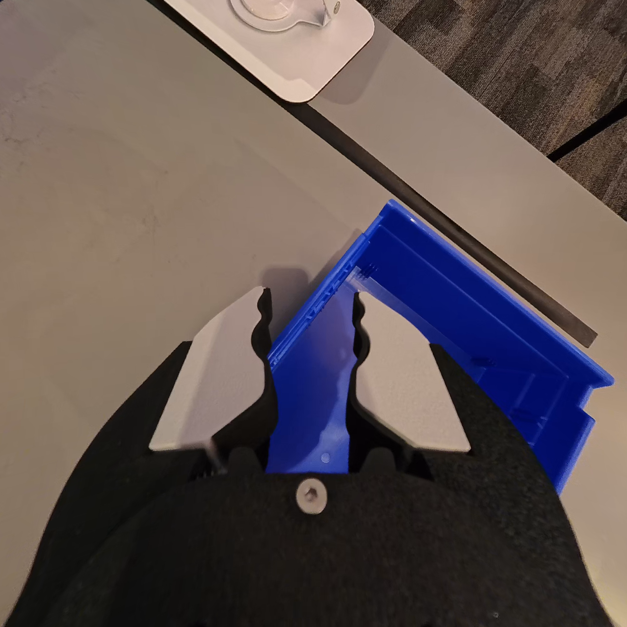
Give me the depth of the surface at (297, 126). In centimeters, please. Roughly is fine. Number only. 30
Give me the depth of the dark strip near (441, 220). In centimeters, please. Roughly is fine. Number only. 31
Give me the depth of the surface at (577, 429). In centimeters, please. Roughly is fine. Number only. 19
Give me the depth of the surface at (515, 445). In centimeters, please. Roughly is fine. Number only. 6
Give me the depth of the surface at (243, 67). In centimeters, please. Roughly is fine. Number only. 29
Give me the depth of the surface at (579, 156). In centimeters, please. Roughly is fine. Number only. 126
